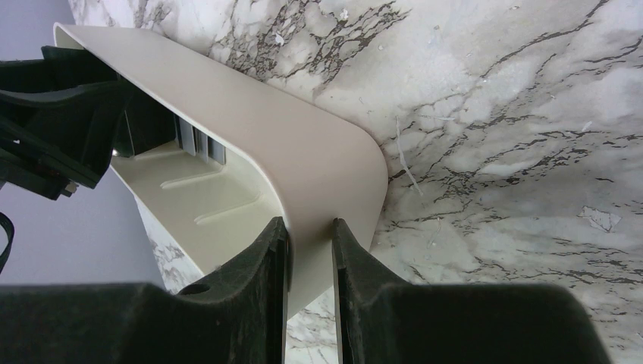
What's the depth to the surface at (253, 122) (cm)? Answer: 15.7 cm.
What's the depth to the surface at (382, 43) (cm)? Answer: 16.4 cm.
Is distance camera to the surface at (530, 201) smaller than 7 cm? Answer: No.
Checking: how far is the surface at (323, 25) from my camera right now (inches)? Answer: 7.3 in.
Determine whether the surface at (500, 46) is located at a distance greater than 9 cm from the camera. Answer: Yes.
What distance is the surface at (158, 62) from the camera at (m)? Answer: 0.224 m.
